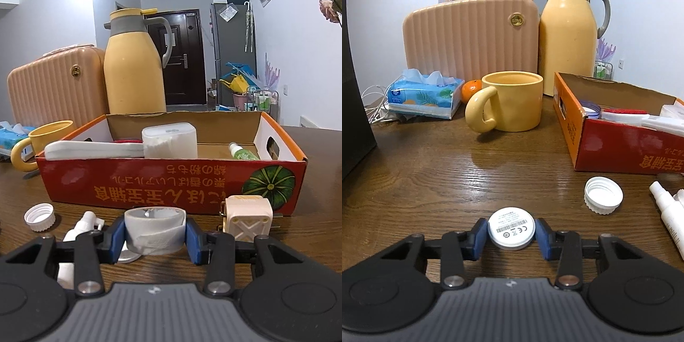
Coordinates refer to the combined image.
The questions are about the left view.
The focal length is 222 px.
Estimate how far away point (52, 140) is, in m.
0.37
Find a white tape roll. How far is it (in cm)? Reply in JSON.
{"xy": [154, 231], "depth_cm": 11.4}
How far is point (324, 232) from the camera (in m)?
0.18
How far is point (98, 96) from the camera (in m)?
0.49
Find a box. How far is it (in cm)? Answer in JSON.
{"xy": [169, 188], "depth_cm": 23.3}
